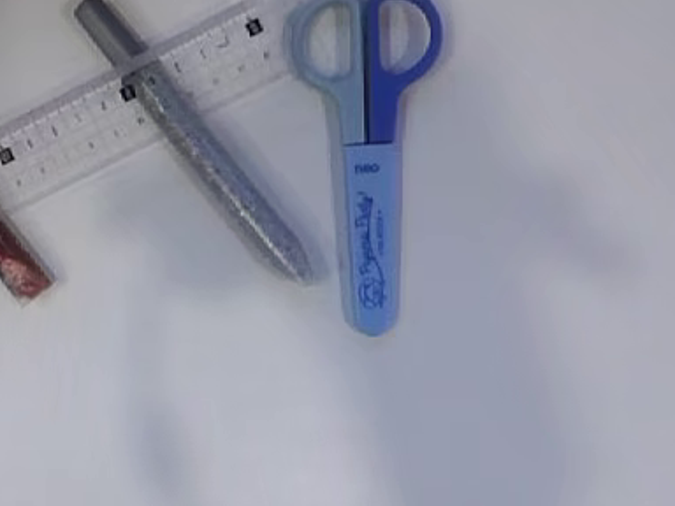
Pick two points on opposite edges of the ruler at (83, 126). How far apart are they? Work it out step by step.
True size ≈ 3.0 cm
Opposite edges: (65, 92), (104, 167)
Size in pixels = √((104 − 65)² + (167 − 92)²) = 85 px
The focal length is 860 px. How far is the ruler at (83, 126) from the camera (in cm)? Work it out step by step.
Depth = focal length × true size ÷ size in pixels = 860 × 3.0 ÷ 85 = 30.4 cm
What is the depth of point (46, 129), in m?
0.31
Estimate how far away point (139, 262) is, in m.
0.33
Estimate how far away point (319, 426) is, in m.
0.33
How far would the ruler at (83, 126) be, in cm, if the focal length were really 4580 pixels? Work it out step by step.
Depth = focal length × true size ÷ size in pixels = 4580 × 3.0 ÷ 85 = 161.6 cm
